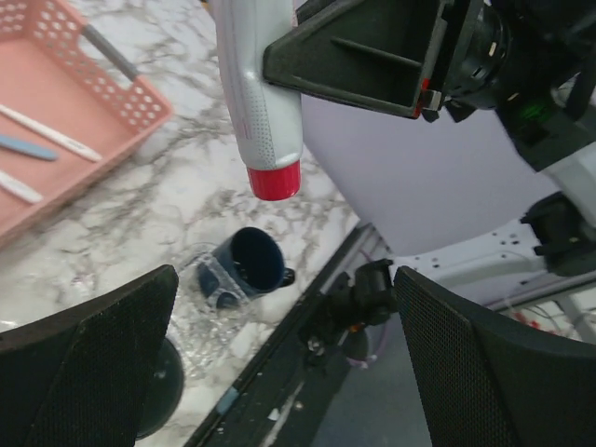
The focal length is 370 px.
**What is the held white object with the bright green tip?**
Its tip is red, not green; it's a white cylindrical object.

**Find the depth of the point at column 259, row 93. Report lengths in centimetres. Return JSON.**
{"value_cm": 15.0}

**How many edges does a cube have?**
A cube has twelve edges.

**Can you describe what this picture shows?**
A black gripper holds a white cylindrical object with a red end above a marble-patterned surface, with a dark mug, a clear cup and a pinkish tray nearby, and robot arm parts are visible at the right.

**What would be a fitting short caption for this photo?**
Robot gripper above a marble-look counter

**Compare the depth of the surface at column 124, row 103 and the surface at column 76, row 208. Which is farther? Return JSON.**
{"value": "surface at column 124, row 103"}

